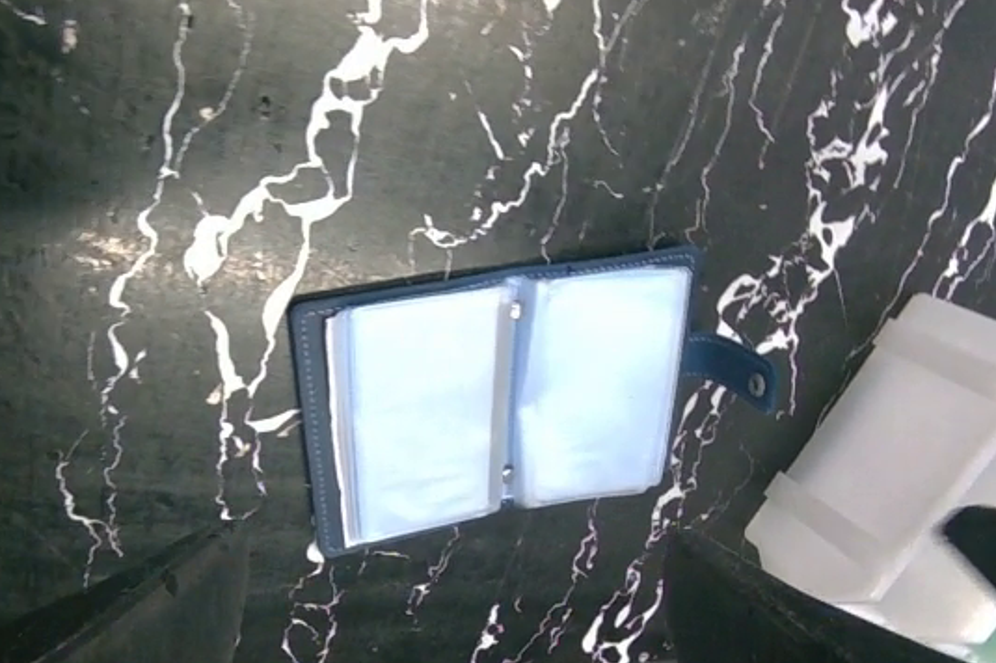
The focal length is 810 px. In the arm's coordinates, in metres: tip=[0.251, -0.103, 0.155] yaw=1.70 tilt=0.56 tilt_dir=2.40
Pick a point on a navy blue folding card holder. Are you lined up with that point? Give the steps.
Navy blue folding card holder: at (486, 380)
Where the gripper would land: (269, 301)
Gap right in the image: about 0.073 m
Gap up in the image: about -0.039 m
Image right, in the arm's axes = (cos(yaw), sin(yaw)) = (cos(1.70), sin(1.70)) = (-0.129, 0.992)
Image up, in the arm's axes = (-sin(yaw), cos(yaw)) = (-0.992, -0.129)
Move = gap right * image right + gap up * image up = 0.073 * (-0.129, 0.992) + (-0.039) * (-0.992, -0.129) = (0.029, 0.077) m
Goal = tip + move = (0.251, -0.103) + (0.029, 0.077) = (0.280, -0.026) m
Distance to move = sqrt(0.029^2 + 0.077^2) = 0.082 m
Lined up (within 0.02 m)? 0.082 >= 0.02, so no
